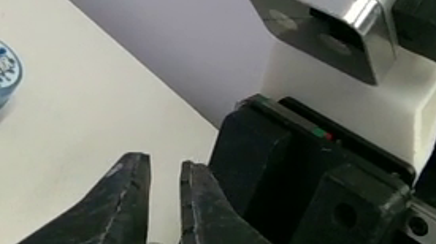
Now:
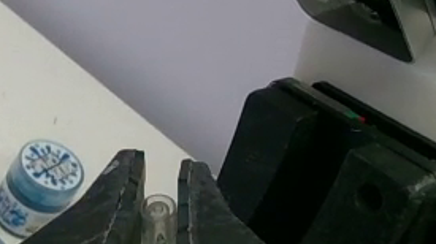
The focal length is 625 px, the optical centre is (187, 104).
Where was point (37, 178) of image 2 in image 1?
out of view
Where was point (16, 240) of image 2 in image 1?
out of view
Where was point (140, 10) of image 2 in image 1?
out of view
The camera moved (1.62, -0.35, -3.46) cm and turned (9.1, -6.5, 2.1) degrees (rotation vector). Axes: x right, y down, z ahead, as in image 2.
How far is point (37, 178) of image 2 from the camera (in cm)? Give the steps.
Same point in image 1: out of view, so can't triangulate
Depth by eye ≈ 54.1 cm
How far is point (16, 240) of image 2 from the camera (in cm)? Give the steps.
Same point in image 1: out of view, so can't triangulate
Depth by eye ≈ 56.8 cm
